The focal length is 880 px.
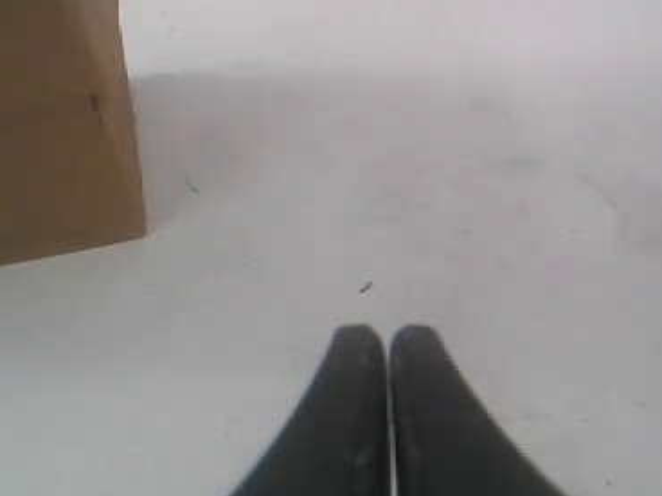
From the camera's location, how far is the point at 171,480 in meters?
0.30

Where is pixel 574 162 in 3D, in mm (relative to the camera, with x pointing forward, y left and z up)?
(410, -114, 40)

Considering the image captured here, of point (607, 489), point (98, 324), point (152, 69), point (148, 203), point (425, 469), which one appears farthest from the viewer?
point (152, 69)

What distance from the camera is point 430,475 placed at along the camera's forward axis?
3.27 inches

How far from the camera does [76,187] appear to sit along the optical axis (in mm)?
356

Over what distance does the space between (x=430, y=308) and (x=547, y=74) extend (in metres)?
0.19

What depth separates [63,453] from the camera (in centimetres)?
30.8

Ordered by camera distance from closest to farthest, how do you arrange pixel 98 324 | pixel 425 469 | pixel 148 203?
pixel 425 469
pixel 98 324
pixel 148 203

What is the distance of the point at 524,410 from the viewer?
1.014ft

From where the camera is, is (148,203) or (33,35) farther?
(148,203)

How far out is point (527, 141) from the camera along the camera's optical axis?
1.393 ft

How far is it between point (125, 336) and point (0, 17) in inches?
4.91

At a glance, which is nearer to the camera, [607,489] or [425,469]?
[425,469]

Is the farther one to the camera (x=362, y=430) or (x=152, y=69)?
(x=152, y=69)

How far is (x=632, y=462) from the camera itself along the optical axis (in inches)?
11.49

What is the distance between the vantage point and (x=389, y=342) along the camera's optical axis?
0.11 metres

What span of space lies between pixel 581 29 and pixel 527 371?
0.26m

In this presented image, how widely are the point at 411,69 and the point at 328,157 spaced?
3.59 inches

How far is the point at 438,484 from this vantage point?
0.266 ft

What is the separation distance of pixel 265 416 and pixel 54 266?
121 millimetres

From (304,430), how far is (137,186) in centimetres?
30.3

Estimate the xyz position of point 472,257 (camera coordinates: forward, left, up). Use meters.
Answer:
(0.366, -0.058, -0.004)

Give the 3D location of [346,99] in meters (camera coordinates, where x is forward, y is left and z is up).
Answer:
(0.460, -0.008, 0.078)
